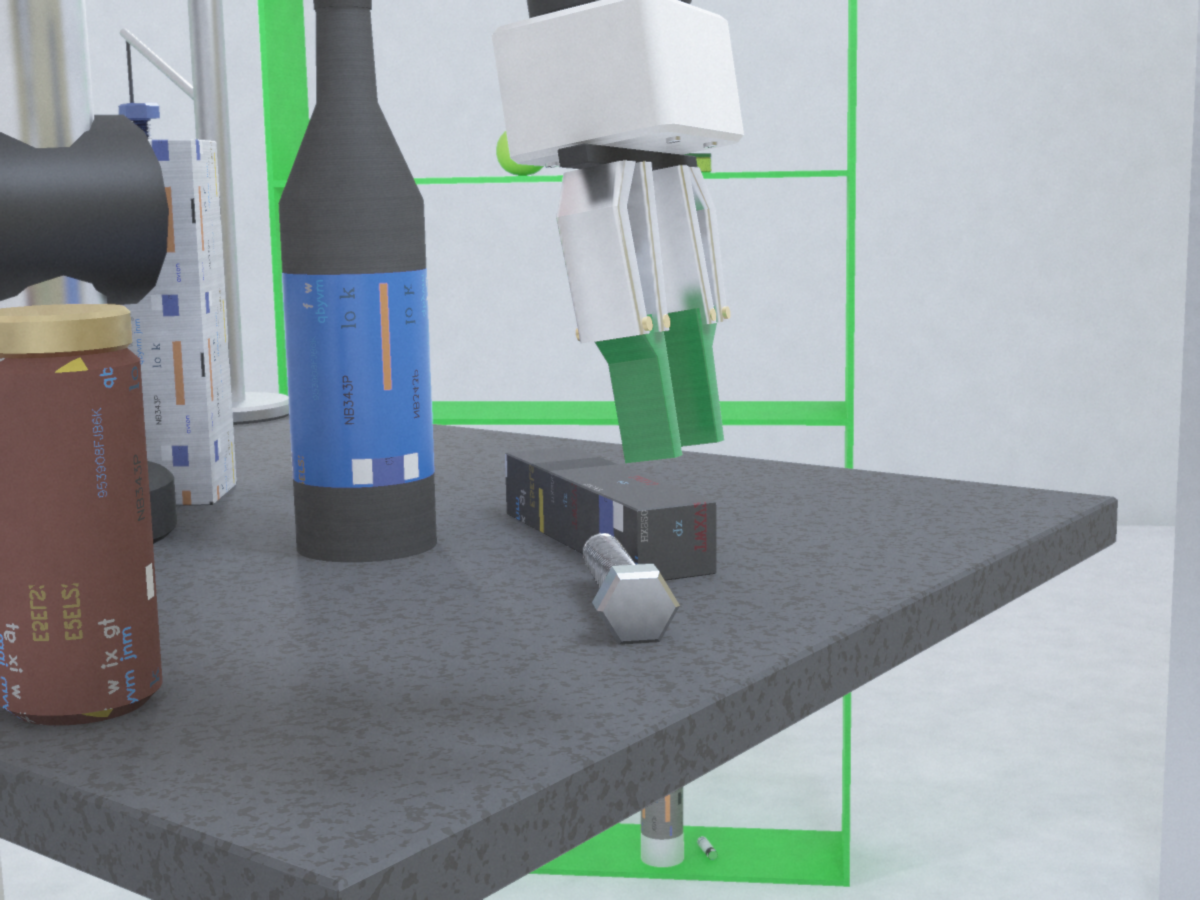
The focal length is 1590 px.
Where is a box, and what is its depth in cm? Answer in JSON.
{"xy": [612, 507], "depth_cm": 79.5}
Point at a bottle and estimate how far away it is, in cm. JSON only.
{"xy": [356, 316], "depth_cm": 80.8}
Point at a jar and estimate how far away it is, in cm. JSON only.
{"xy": [74, 518], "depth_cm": 57.2}
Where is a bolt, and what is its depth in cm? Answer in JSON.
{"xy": [628, 593], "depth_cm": 67.2}
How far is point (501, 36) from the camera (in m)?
0.508
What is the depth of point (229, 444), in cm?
102.9
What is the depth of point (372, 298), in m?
0.809
